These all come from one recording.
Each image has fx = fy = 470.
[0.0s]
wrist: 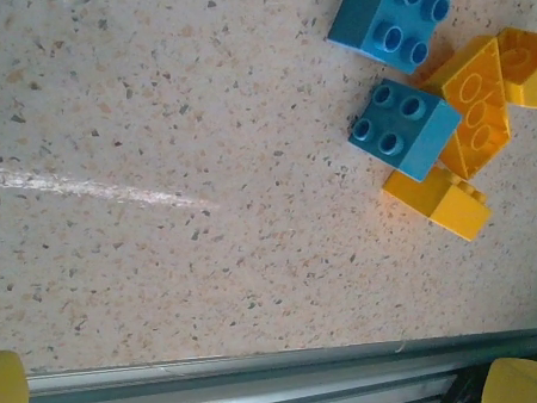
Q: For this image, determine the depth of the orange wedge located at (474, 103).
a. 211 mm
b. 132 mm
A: a
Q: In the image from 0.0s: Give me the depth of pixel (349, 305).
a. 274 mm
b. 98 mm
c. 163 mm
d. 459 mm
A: a
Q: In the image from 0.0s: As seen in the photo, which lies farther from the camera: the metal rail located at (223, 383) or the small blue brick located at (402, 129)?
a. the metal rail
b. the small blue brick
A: a
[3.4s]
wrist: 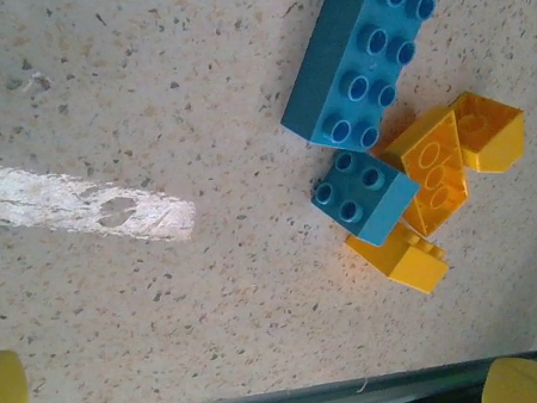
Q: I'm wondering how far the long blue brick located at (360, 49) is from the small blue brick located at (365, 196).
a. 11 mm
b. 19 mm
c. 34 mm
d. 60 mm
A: d
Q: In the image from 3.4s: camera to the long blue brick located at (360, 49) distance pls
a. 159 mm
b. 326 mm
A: a
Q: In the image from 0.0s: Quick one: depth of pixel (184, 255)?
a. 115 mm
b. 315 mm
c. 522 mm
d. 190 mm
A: d
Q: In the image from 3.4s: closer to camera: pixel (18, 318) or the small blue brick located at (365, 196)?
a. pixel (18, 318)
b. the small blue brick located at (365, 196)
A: a
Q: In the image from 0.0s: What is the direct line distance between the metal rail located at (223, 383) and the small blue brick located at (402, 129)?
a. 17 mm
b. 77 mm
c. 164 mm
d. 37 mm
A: c
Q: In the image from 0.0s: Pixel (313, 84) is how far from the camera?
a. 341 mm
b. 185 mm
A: b
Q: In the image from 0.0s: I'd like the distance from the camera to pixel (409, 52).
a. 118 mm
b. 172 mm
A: b
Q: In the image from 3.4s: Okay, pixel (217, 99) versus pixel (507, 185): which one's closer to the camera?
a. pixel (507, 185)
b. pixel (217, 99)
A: b
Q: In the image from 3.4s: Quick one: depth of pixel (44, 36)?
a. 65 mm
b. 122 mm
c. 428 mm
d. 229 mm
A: b
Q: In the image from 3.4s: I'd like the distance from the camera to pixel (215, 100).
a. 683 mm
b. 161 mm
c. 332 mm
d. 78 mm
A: b
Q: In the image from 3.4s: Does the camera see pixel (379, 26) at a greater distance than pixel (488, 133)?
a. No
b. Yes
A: a
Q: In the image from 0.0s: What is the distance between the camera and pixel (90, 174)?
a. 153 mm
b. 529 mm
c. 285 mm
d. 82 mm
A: a
